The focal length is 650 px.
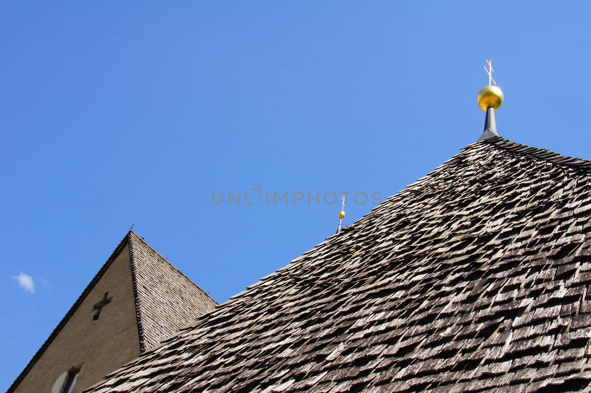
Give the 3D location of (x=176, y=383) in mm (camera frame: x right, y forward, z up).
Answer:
(-955, 5242, -1503)

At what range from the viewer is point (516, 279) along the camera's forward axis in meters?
3.93

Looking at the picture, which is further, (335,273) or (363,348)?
(335,273)

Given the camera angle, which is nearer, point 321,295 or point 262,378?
point 262,378

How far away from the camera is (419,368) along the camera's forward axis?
353 cm

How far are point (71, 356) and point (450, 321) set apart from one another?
10099 millimetres

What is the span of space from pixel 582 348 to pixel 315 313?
2.48 metres

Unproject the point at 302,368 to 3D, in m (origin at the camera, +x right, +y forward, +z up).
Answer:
(0.04, 4.29, -1.13)

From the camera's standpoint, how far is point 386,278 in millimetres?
5145

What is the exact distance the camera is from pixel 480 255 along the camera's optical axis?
461cm

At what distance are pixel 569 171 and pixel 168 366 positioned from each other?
154 inches

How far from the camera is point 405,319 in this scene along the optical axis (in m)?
4.20

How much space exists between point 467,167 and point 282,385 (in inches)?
162

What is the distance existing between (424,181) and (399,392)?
15.3ft

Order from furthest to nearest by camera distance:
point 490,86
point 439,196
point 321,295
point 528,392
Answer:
point 490,86, point 439,196, point 321,295, point 528,392

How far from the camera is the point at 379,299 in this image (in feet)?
15.7

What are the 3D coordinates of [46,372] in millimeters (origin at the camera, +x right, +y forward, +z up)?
(-4788, 12531, -3393)

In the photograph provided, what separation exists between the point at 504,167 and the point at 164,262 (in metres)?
9.88

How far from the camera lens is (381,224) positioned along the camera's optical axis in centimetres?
689

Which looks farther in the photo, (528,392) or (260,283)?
(260,283)

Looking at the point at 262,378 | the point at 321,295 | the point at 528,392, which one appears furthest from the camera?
the point at 321,295

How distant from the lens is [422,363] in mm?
3559

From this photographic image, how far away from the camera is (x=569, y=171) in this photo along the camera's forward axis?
5668 millimetres
